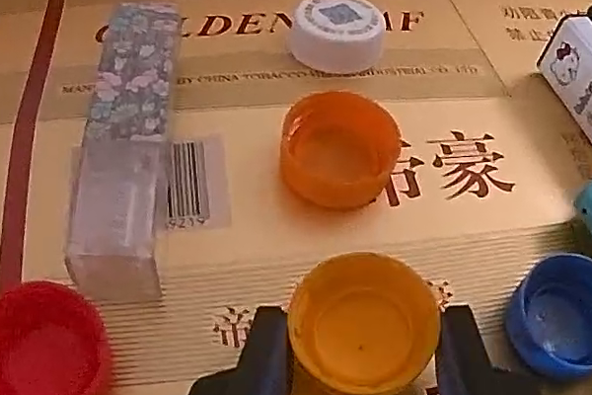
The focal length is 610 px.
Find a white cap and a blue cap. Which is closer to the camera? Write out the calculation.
White cap: at (337, 32), depth ~ 18.1 cm
Blue cap: at (568, 313), depth ~ 14.2 cm
Compare the depths: 14.2 < 18.1
Closer: blue cap
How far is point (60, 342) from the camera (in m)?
0.114
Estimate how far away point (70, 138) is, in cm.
15.2
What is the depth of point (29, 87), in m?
0.162
